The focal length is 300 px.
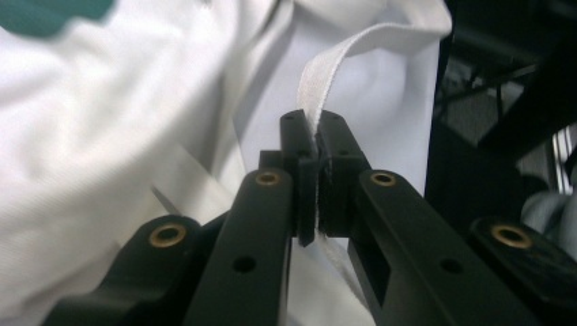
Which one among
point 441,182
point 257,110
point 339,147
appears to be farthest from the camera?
point 441,182

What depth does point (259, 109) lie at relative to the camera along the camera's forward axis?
0.18 m

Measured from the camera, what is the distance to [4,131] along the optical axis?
129 mm

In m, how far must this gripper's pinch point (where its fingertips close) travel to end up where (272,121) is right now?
0.07

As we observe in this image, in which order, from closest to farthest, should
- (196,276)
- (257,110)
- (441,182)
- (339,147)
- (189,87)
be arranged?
(196,276), (339,147), (189,87), (257,110), (441,182)

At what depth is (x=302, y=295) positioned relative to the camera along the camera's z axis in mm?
139

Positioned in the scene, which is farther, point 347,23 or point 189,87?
point 347,23

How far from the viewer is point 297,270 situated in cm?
14.3

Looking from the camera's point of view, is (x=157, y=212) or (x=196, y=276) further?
(x=157, y=212)

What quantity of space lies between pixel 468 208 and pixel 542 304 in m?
0.31

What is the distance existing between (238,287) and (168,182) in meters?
0.11

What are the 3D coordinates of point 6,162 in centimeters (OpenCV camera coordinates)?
(-11.7, 0.0, 12.2)

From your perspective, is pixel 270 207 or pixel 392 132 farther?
pixel 392 132

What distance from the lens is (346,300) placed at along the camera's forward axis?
0.464 feet

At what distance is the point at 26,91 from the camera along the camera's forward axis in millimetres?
137

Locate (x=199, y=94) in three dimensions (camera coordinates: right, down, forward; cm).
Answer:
(-3.8, -3.0, 12.6)

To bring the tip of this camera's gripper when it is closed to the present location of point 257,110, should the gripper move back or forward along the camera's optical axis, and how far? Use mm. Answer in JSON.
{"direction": "forward", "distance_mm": 72}

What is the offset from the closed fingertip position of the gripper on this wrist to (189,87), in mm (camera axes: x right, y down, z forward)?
(-47, -28, 18)

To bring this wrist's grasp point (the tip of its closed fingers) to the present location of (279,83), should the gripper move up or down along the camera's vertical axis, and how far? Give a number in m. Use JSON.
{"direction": "up", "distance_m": 0.047}

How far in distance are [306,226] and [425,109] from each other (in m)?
0.16

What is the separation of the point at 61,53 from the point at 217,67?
3.06 inches

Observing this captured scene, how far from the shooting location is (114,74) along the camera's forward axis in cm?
14.1

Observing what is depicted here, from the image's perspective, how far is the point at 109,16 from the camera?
6.11 inches

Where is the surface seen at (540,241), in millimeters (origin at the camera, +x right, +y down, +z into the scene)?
(53, 16, 61)

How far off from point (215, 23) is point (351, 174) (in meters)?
0.11

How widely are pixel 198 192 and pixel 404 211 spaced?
104mm

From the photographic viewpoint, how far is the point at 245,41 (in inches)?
7.41
